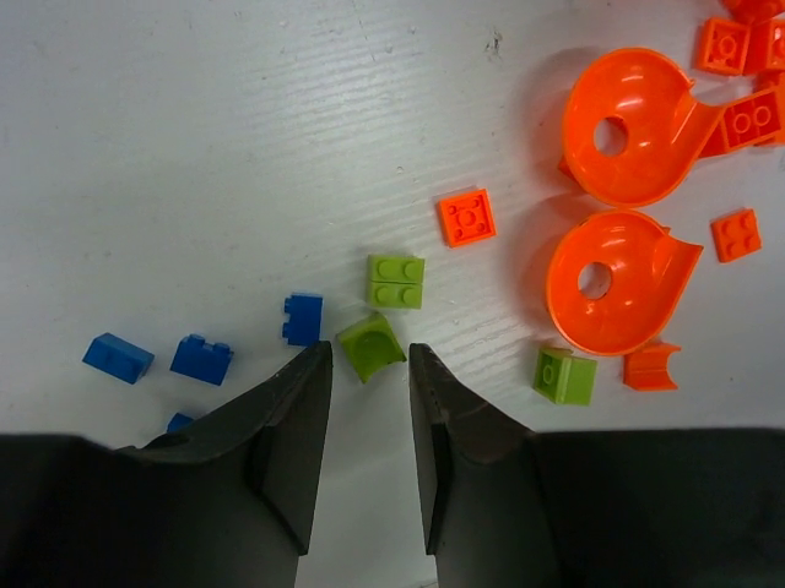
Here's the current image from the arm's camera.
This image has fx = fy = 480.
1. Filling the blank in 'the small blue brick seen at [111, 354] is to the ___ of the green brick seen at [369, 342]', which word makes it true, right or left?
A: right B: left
B: left
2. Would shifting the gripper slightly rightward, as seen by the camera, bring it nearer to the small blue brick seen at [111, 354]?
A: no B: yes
A: no
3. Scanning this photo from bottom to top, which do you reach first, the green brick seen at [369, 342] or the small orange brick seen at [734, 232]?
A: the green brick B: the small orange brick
A: the green brick
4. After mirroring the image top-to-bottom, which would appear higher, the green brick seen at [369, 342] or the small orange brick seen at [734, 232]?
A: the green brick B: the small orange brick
A: the green brick
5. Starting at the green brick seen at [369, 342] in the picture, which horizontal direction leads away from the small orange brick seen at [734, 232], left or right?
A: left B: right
A: left
